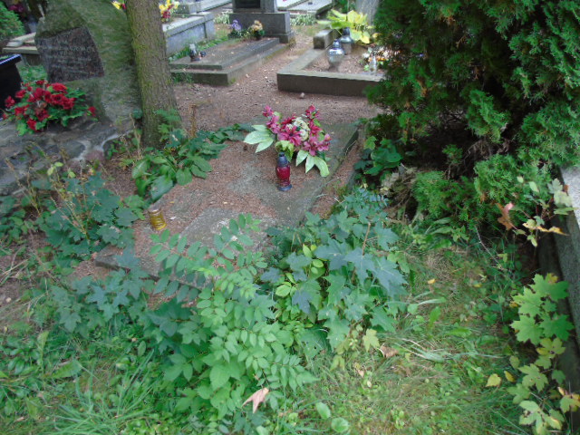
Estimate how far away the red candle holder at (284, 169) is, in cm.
268.1
